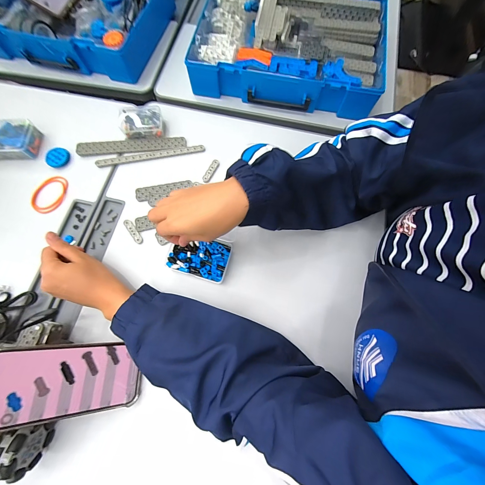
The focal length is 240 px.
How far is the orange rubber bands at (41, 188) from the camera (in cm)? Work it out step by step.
Edges: (66, 178), (34, 210)
Actual size: about 7.9 cm
Size in pixels = sqrt((66 - 34)^2 + (210 - 178)^2) = 45 px
Depth = focal length * actual size / size in pixels = 240 * 7.9 / 45 = 42.1 cm
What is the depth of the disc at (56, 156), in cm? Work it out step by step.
Edges: (45, 158), (70, 158)
Actual size: about 4.7 cm
Size in pixels = 70 - 45 = 25 px
Depth = focal length * actual size / size in pixels = 240 * 4.7 / 25 = 45.1 cm
